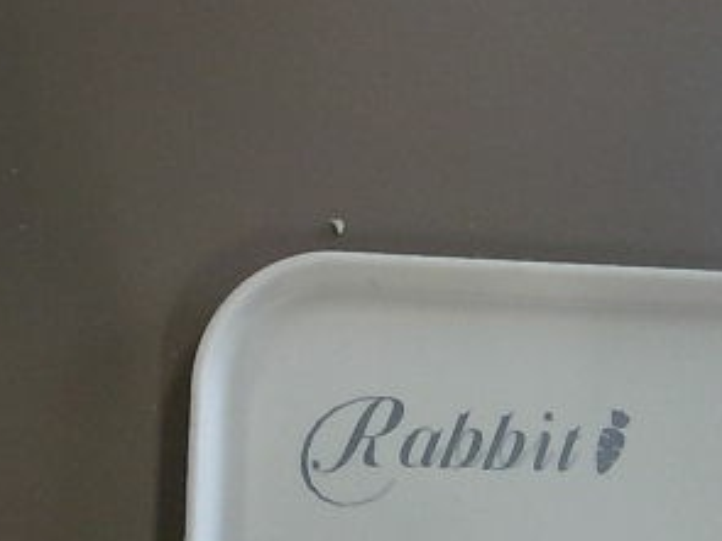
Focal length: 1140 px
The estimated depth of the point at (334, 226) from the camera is 30 centimeters.
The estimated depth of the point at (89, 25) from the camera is 29 centimeters.
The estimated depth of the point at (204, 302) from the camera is 29 centimeters.
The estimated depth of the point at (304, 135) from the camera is 30 centimeters.
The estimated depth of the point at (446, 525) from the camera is 30 centimeters.
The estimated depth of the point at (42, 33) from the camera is 29 centimeters.
